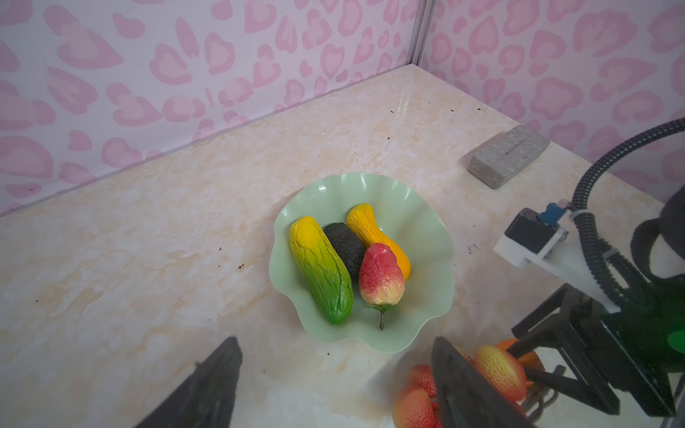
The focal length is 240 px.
What's the left-right separation from the fingertips to the dark avocado, in inches? -> right: 0.8 inches
the depth at the dark avocado, in inches? -> about 12.1 inches
Sideways, where's the pale green fruit bowl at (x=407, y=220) compared to the fingertips, in inches? -> right: 4.4 inches
Tell me whether the jaws would still fall short of the pale green fruit bowl once pushed 15 inches along their axis. -> no
